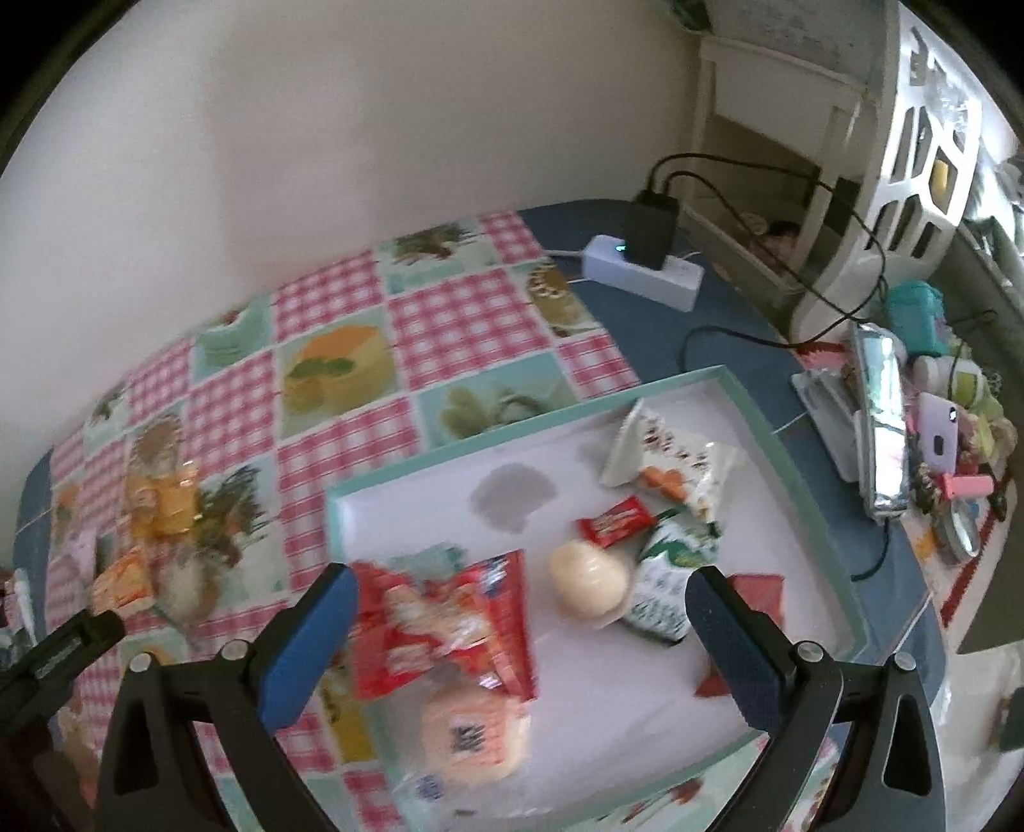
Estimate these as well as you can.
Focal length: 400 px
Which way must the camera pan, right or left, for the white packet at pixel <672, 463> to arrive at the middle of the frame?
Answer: right
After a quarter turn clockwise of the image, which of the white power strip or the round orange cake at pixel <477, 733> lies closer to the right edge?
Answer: the white power strip
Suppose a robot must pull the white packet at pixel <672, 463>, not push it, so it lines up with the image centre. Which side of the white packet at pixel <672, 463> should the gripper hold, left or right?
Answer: left
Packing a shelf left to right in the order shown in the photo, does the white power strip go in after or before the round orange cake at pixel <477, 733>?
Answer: after
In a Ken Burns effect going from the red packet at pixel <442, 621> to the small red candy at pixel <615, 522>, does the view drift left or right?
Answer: right
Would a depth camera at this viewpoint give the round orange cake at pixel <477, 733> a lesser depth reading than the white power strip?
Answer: yes
